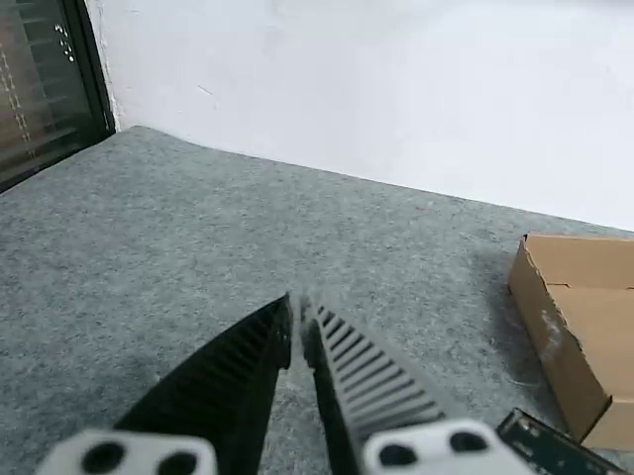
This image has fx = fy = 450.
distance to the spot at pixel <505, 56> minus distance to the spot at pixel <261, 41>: -2.8 inches
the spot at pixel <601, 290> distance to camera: 14.9 inches
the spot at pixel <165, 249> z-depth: 16.3 inches
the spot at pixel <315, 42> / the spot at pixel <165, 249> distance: 10.2 inches
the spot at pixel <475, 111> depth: 17.6 inches
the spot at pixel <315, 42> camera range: 18.2 inches
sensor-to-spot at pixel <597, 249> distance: 14.1 inches
